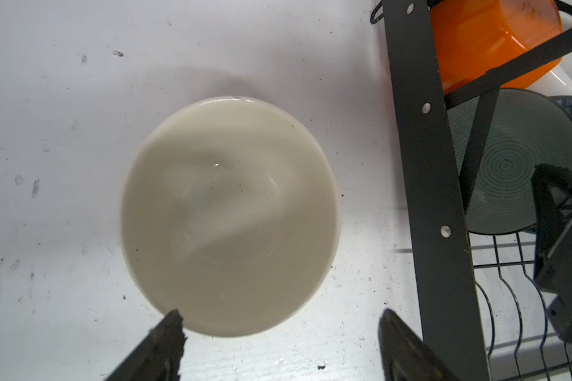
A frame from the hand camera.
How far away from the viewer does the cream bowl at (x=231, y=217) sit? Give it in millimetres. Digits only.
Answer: 194
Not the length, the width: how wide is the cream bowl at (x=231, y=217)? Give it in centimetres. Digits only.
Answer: 11.0
